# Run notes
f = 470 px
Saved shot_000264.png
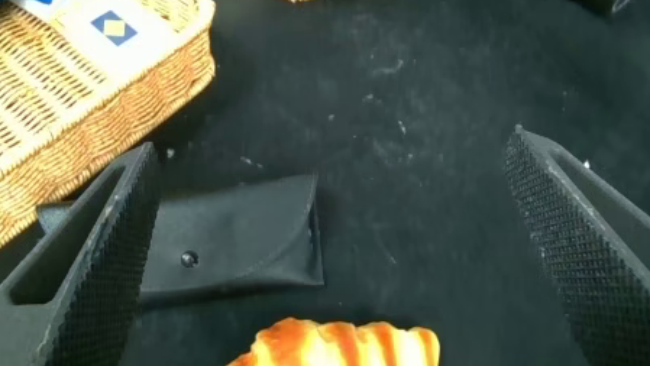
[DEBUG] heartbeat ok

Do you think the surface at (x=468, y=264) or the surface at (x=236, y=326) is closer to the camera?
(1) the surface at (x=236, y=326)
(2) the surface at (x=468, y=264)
1
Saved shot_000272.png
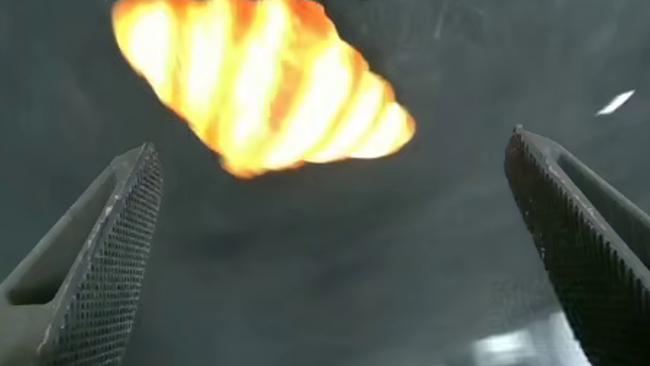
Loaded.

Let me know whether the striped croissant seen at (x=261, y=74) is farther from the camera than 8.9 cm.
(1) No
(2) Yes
2
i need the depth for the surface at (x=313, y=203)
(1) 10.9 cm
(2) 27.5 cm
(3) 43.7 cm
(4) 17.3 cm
2
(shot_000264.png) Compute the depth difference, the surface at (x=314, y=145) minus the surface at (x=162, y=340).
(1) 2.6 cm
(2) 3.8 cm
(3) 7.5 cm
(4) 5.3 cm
3
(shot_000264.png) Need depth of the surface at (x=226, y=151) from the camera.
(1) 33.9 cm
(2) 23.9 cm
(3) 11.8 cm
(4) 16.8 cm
1
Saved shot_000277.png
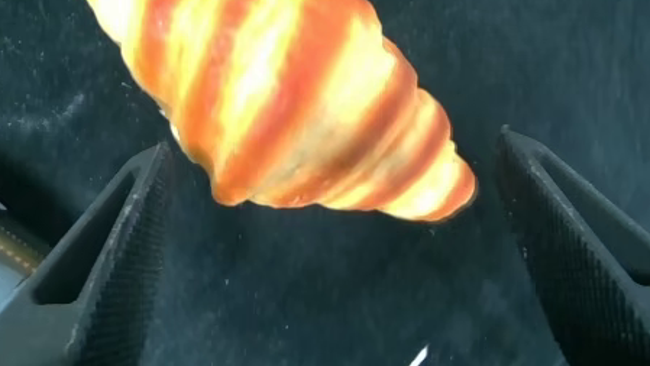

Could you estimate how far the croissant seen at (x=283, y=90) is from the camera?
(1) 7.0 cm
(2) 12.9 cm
2
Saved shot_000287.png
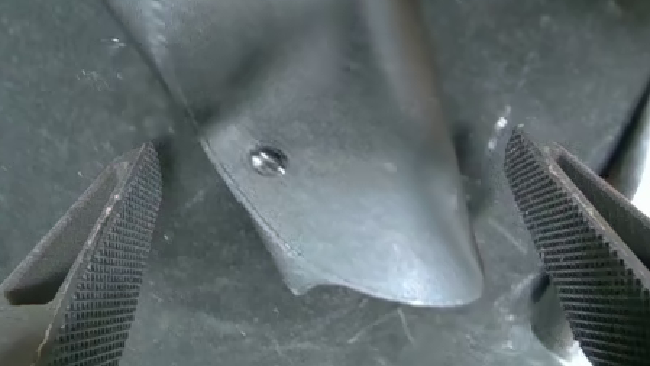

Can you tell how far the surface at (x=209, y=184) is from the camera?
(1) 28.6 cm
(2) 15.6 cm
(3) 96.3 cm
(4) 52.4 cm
2
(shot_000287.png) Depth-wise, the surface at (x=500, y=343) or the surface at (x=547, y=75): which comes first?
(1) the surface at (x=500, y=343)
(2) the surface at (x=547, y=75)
2
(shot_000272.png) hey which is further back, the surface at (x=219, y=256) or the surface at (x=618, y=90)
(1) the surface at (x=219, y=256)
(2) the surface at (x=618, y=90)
2
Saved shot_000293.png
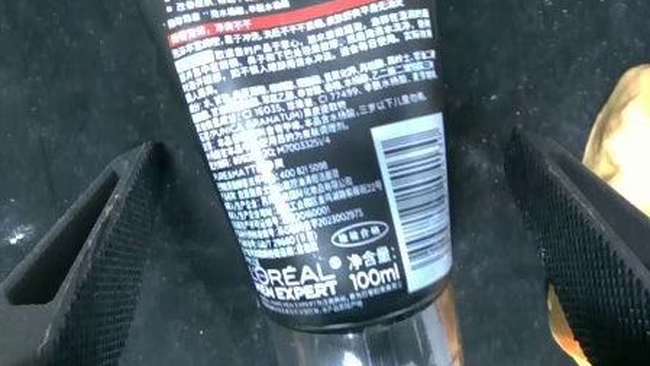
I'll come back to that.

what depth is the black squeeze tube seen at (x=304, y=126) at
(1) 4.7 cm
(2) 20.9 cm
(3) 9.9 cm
3
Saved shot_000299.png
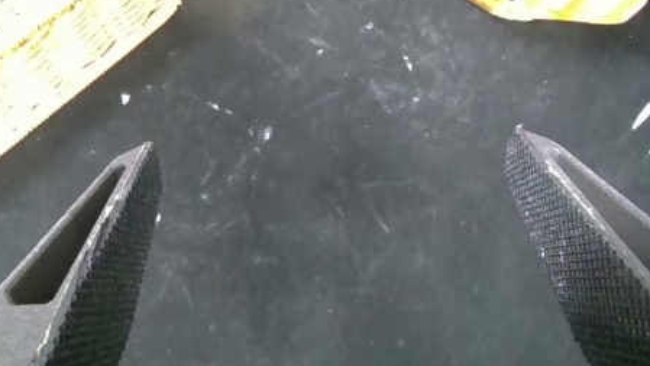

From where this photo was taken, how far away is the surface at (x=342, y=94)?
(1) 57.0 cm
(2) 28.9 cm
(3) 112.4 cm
2
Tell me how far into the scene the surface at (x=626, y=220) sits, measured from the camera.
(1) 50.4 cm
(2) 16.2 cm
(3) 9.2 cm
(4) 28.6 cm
3
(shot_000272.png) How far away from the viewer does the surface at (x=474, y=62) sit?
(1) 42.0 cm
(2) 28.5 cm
2
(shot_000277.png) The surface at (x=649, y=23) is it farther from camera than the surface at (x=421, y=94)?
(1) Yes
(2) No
1
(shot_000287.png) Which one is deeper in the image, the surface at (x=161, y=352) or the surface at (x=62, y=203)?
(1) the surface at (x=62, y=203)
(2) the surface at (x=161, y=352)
2
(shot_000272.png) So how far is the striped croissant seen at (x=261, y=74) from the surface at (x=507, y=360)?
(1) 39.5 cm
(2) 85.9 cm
1
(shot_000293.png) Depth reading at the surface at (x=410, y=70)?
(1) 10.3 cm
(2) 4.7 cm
1
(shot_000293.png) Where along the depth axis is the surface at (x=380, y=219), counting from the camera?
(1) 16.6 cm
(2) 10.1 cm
2
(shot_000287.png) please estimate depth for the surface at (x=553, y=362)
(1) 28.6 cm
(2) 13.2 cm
1
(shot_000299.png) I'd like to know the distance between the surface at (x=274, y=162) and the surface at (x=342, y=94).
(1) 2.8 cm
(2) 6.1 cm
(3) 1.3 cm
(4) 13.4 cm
2
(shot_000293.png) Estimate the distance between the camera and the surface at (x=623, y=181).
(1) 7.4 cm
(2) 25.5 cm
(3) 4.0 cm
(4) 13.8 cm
4
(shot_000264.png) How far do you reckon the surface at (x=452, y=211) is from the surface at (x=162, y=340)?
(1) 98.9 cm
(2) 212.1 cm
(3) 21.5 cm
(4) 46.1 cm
3
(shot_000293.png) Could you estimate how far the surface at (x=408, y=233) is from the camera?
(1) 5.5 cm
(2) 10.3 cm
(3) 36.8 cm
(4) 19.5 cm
2
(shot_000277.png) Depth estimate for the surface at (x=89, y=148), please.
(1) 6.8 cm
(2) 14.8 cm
2
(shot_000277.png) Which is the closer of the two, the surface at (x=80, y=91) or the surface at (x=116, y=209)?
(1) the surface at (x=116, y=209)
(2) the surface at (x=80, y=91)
1
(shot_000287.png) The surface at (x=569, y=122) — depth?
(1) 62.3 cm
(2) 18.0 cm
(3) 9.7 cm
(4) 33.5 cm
2
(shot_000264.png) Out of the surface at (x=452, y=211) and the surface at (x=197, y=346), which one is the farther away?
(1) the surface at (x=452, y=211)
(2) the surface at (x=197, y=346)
1
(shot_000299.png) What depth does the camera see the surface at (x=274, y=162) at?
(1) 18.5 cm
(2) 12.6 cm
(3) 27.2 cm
3
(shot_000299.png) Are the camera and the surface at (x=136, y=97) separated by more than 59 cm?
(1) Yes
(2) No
2
